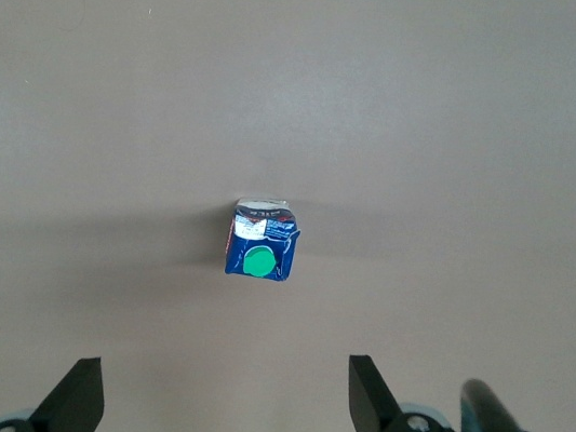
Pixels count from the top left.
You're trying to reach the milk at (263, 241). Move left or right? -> right
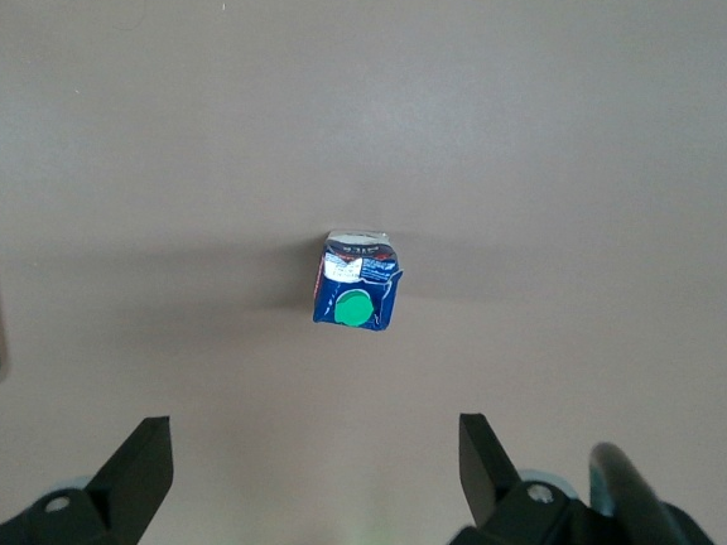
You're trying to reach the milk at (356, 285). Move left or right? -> right
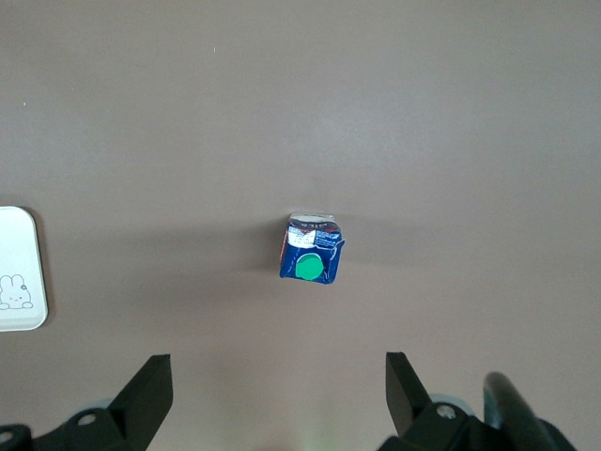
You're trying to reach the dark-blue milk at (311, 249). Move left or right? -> right
